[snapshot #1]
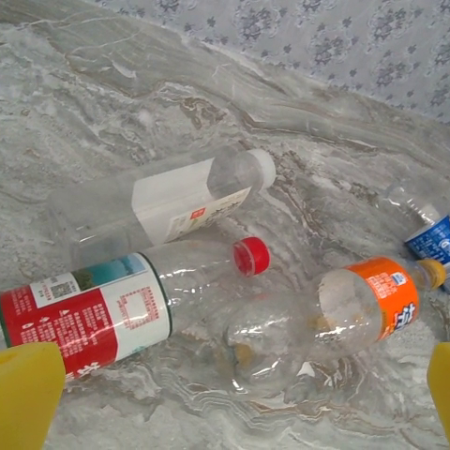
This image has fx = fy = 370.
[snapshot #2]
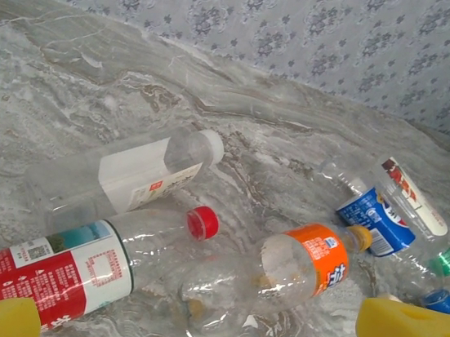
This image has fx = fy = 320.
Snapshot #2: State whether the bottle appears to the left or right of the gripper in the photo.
left
